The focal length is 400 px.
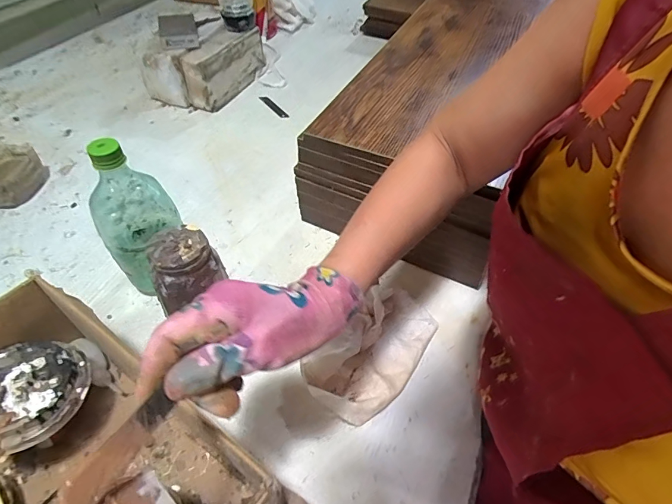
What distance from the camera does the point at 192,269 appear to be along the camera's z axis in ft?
1.25

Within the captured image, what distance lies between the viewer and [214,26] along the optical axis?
846 millimetres

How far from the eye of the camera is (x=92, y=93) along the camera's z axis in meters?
0.88

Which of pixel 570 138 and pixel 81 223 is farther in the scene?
pixel 81 223

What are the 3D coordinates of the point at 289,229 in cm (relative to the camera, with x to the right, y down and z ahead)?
(-7.0, -3.4, 61.4)

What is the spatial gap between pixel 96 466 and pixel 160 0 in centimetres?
146.6

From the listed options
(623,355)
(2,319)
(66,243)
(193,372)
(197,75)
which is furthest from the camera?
(197,75)

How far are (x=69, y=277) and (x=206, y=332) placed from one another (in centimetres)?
42.4

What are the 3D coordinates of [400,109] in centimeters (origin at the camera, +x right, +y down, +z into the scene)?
(8.7, -19.3, 54.5)

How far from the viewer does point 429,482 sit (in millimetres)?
393

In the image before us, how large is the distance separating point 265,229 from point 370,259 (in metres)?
0.34

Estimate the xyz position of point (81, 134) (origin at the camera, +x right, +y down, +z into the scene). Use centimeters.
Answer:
(-48.5, -22.5, 76.7)

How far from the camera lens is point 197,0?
119.5 centimetres

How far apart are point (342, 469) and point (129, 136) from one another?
0.67 metres

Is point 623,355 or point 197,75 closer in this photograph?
point 623,355

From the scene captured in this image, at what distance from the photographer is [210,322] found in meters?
0.23

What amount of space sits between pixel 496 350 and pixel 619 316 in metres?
0.18

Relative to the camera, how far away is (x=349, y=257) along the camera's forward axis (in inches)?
11.94

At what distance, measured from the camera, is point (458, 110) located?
34.8cm

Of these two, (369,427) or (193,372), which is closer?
(193,372)

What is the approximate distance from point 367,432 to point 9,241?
1.871ft

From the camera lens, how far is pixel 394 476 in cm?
39.7

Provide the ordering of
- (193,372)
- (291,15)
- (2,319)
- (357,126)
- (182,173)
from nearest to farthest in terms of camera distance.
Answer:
(193,372) → (2,319) → (357,126) → (182,173) → (291,15)
